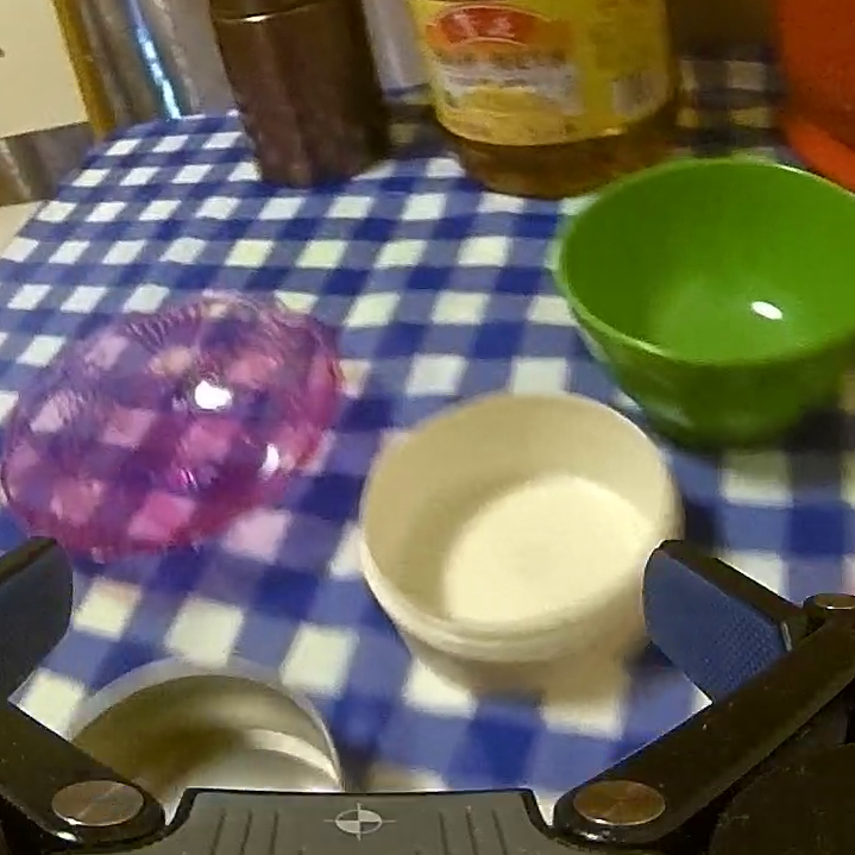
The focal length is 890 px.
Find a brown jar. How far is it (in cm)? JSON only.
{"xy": [294, 41], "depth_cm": 61.1}
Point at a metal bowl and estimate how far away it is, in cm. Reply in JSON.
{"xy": [205, 736], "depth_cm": 30.5}
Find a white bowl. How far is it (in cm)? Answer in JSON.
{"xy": [520, 540], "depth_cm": 36.7}
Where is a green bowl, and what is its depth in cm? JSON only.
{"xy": [729, 285], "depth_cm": 42.2}
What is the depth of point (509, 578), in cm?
35.4
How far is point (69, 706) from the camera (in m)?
0.350
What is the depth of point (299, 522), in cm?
41.0
